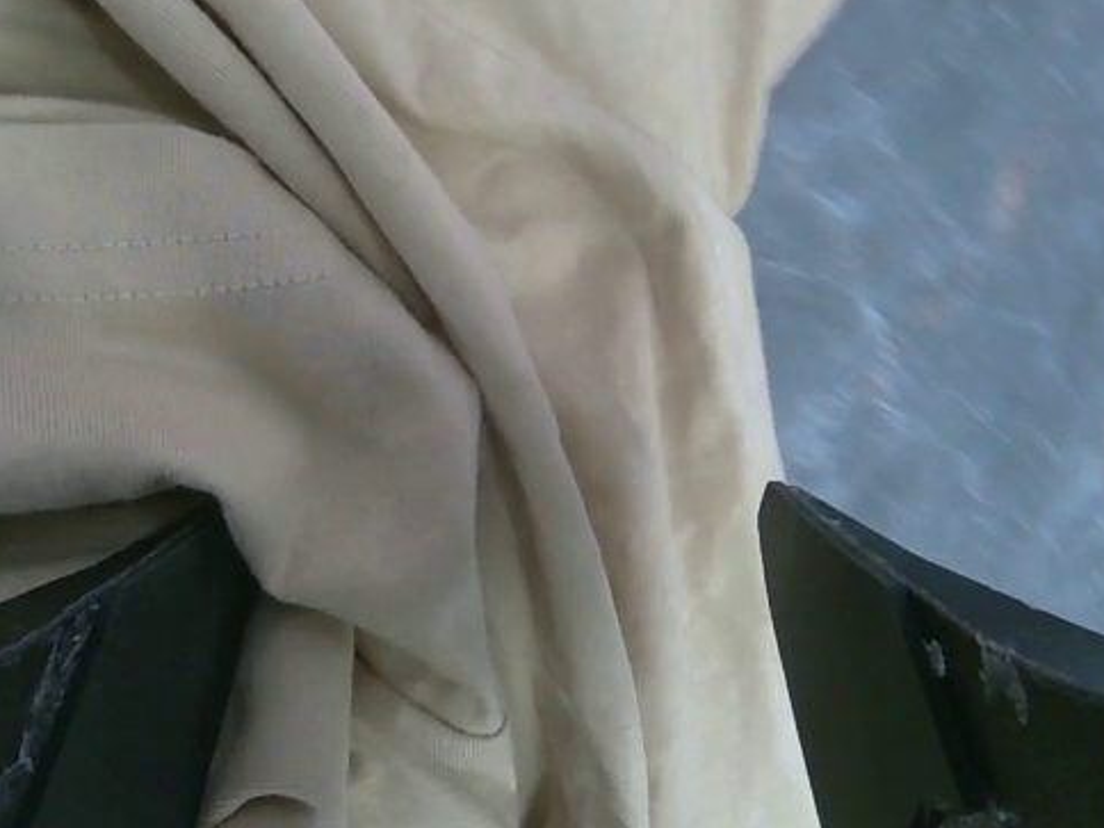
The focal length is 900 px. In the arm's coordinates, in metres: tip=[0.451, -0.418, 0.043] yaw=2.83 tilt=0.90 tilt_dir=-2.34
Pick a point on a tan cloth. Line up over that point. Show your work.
Tan cloth: at (293, 181)
Going straight down, the gripper lands at: (487, 499)
Offset right in the picture ≈ -0.031 m
Offset up in the picture ≈ 0.053 m
Picture right, in the arm's axes = (cos(yaw), sin(yaw)) = (cos(2.83), sin(2.83)) = (-0.952, 0.307)
Picture up, in the arm's axes = (-sin(yaw), cos(yaw)) = (-0.307, -0.952)
Move = offset right × picture right + offset up × picture up = -0.031 × (-0.952, 0.307) + 0.053 × (-0.307, -0.952) = (0.013, -0.060) m
Goal = tip + move = (0.451, -0.418) + (0.013, -0.060) = (0.464, -0.478) m
Distance to move = √(0.013² + (-0.060)²) = 0.061 m
Already lined up (within 0.02 m)? 0.061 ≥ 0.02, so no
